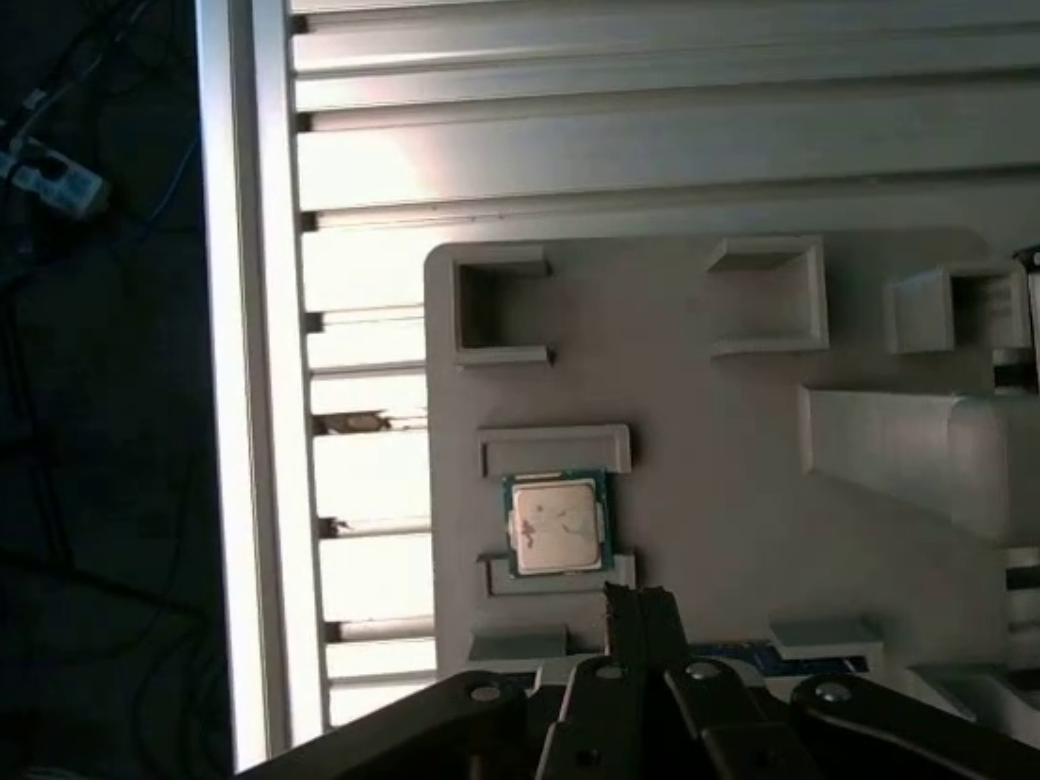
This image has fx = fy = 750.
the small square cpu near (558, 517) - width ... 37 mm.
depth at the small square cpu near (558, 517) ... 268 mm.
